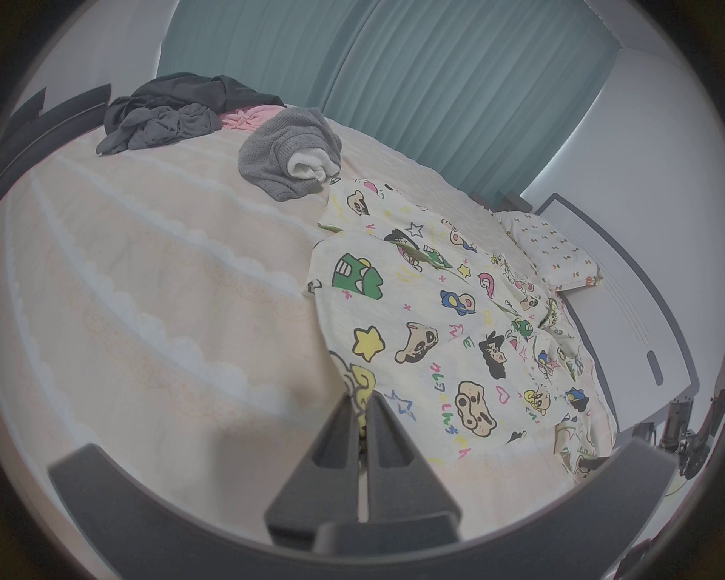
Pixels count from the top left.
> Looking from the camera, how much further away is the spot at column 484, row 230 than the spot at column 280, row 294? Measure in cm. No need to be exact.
47 cm.
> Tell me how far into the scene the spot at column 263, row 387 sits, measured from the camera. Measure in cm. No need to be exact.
9 cm.
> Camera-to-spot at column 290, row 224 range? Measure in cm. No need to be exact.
19 cm.
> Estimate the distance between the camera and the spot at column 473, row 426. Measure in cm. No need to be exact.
11 cm.
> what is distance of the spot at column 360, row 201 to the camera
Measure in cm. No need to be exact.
25 cm.
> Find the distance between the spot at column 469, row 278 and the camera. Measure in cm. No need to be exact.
26 cm.
